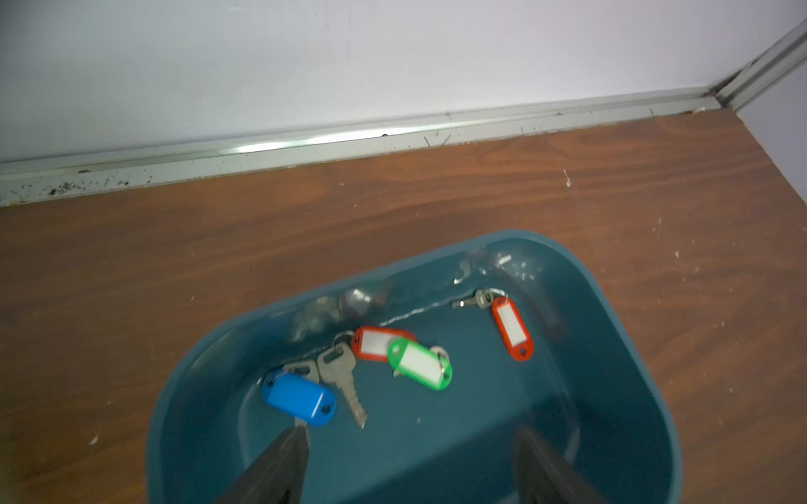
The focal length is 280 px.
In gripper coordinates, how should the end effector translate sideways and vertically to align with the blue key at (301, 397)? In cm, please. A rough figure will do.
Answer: Left 7 cm and down 6 cm
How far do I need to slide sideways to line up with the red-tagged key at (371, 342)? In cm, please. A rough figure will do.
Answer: Left 2 cm
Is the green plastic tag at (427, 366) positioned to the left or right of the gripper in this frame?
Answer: Right
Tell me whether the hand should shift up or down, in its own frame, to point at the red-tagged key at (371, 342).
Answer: Down
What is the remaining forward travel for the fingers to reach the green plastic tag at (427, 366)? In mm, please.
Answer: 86 mm
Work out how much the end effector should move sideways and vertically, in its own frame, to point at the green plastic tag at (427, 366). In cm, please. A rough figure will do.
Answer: Right 2 cm and down 6 cm
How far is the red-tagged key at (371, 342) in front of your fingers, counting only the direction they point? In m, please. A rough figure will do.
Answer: 0.10 m
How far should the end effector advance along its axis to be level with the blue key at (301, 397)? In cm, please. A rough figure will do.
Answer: 6 cm
